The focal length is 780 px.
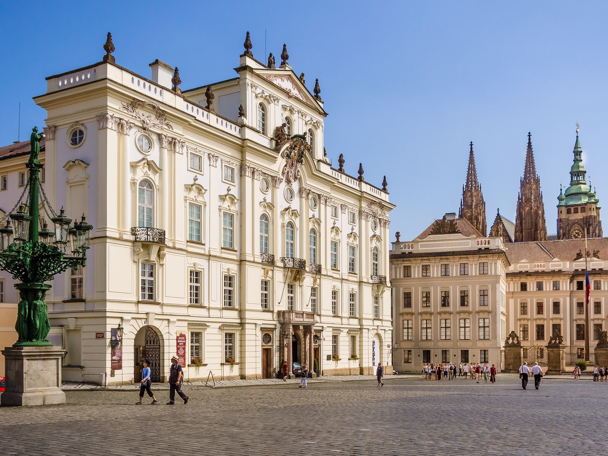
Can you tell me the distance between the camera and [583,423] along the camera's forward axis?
66.2 feet

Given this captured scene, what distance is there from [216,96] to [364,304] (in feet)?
73.0

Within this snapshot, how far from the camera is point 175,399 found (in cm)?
3025

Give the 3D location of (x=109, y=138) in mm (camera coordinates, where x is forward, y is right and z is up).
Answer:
(38907, -9578, 4409)

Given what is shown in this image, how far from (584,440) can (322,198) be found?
42956 mm

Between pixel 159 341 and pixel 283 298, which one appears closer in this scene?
pixel 159 341

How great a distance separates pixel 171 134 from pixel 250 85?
9.53 meters

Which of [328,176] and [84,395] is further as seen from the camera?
[328,176]

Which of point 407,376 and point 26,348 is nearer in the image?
point 26,348

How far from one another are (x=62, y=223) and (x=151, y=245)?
49.5ft

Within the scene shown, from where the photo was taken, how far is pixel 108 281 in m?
38.3

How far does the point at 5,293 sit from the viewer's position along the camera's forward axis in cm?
4523

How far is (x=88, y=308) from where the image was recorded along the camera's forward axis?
127 feet

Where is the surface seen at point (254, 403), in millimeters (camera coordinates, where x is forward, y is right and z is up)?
(27599, -1759, -6189)

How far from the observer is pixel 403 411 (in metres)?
24.2

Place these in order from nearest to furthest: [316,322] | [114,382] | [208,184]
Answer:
[114,382] → [208,184] → [316,322]

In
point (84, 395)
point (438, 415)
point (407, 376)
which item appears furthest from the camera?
point (407, 376)

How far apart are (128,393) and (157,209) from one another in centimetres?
1147

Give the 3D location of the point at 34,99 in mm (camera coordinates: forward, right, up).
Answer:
(40842, -13913, 6641)

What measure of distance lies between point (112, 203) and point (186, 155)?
6.78m

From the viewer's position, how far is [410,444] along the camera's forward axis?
50.6 feet

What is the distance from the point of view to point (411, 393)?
35761mm

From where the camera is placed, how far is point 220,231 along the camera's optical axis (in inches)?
1854
